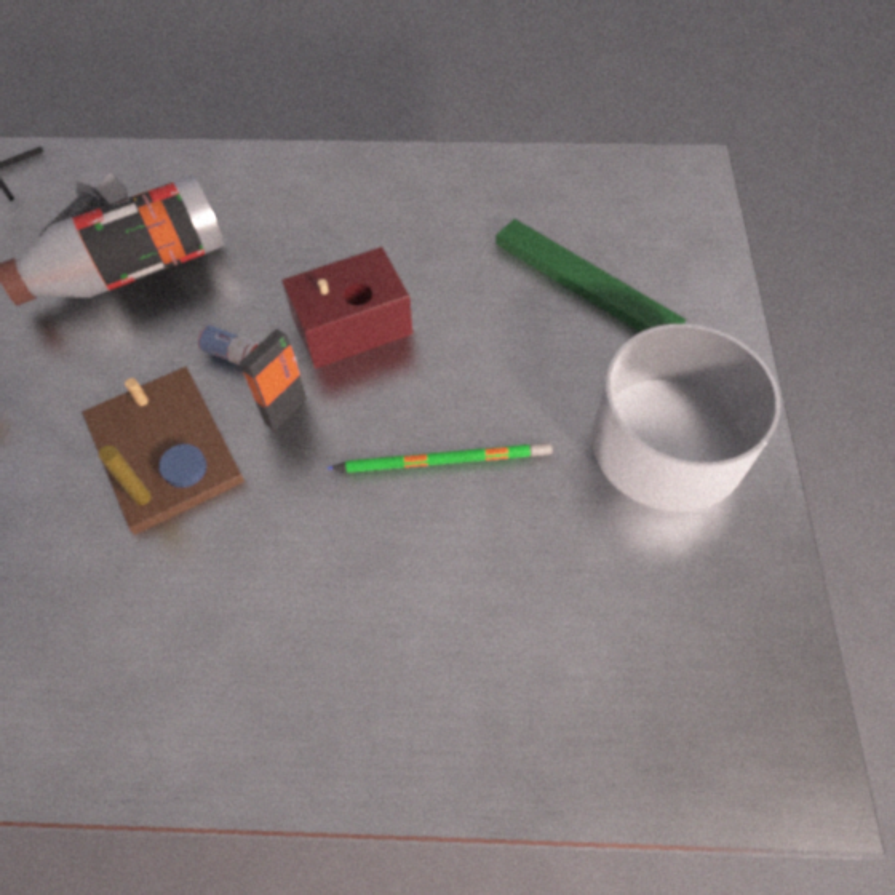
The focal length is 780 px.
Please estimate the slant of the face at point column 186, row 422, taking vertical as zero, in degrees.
90
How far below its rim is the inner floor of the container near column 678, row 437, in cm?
5.5
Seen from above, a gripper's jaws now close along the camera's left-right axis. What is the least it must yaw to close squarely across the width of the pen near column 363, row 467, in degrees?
86
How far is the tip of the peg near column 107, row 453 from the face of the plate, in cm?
5.4
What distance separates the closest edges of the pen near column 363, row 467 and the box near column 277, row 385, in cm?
4.7
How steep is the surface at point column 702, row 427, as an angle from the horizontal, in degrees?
0
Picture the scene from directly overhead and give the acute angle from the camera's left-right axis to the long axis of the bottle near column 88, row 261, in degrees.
29
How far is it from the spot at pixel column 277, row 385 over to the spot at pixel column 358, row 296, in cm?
9.1
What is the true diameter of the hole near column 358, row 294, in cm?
1.9
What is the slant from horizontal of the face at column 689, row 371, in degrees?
90
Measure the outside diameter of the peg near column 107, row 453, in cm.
1.0
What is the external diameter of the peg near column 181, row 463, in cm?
2.7
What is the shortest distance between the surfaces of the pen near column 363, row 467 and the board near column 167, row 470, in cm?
5.2
